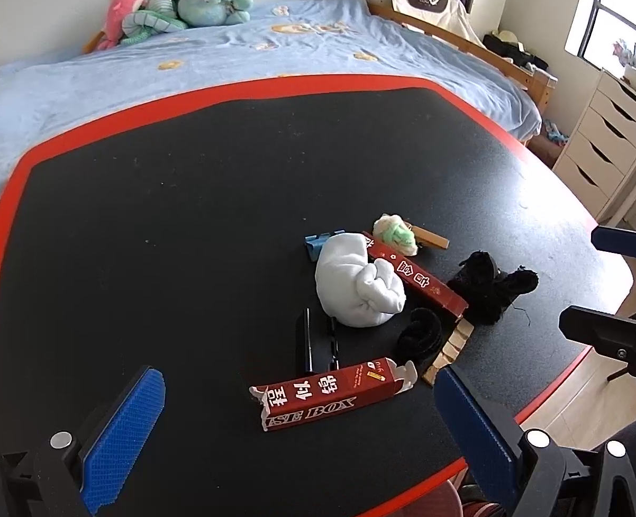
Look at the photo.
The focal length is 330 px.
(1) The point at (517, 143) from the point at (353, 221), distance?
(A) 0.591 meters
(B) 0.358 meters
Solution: B
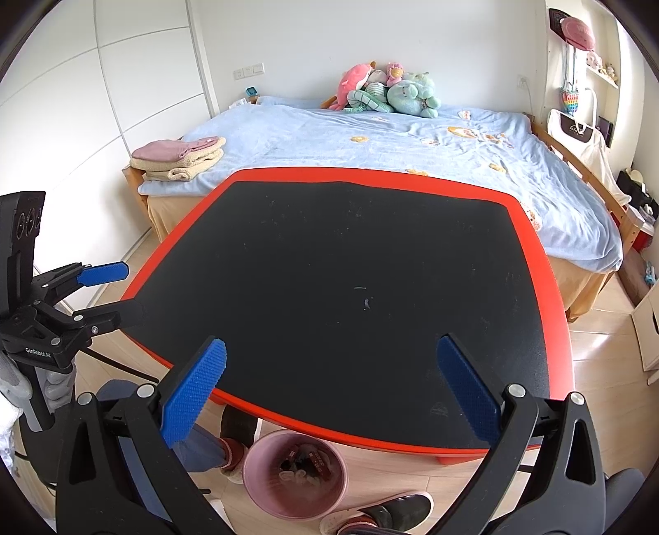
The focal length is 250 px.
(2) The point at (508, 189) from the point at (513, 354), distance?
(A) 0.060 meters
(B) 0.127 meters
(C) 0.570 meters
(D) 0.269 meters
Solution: C
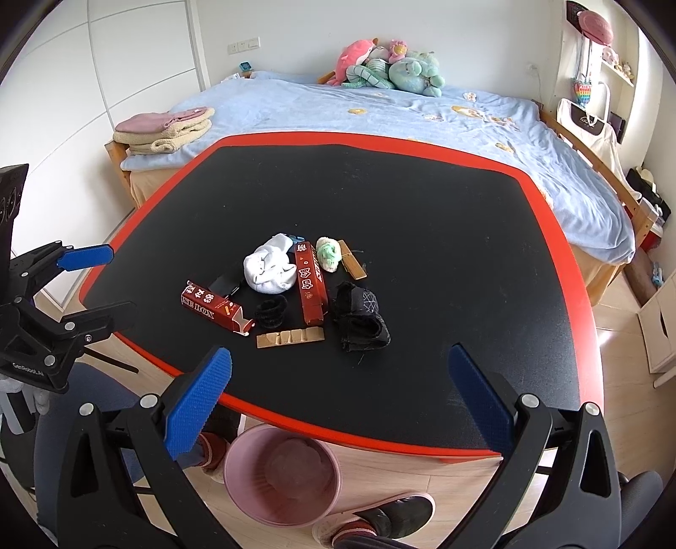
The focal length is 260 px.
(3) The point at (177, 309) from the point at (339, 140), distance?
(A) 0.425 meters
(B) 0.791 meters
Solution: A
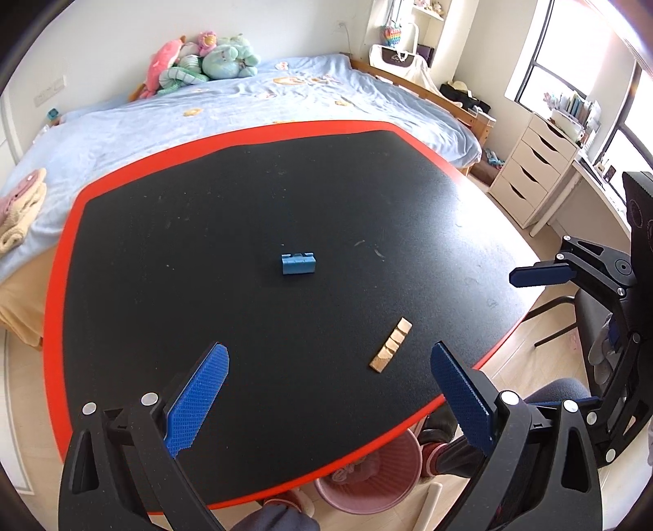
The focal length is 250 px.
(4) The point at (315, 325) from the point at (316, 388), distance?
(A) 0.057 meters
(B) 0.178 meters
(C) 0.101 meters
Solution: A
